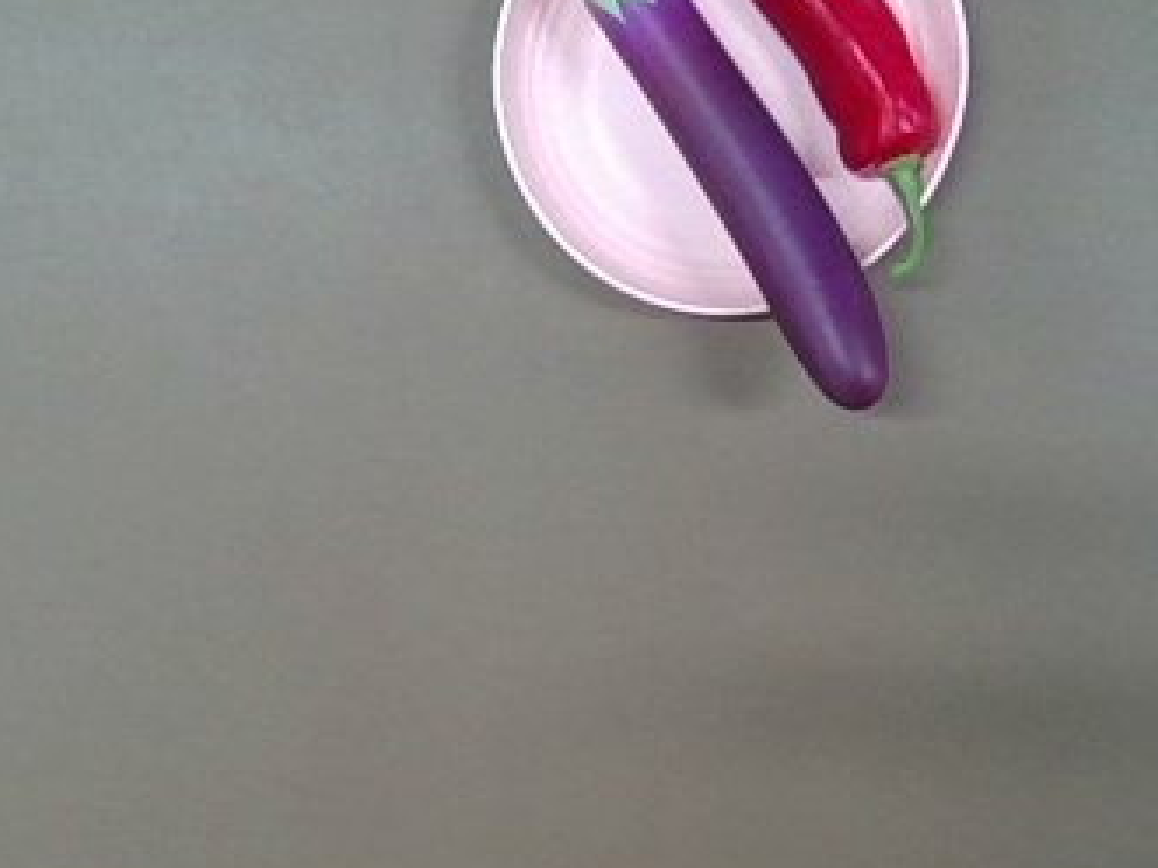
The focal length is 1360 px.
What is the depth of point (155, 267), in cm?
61.5
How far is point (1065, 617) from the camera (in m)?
0.624
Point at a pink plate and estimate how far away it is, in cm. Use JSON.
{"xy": [592, 159], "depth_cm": 59.5}
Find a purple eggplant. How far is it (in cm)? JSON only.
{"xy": [757, 183], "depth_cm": 53.8}
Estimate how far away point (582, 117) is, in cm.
59.2
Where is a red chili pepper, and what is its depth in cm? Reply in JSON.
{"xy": [834, 19], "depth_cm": 54.7}
